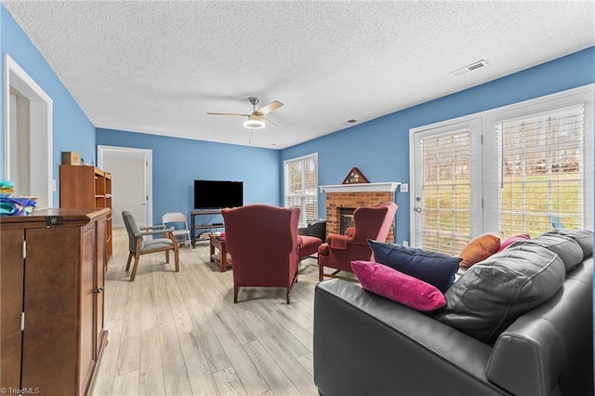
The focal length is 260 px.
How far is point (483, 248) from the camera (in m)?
2.00
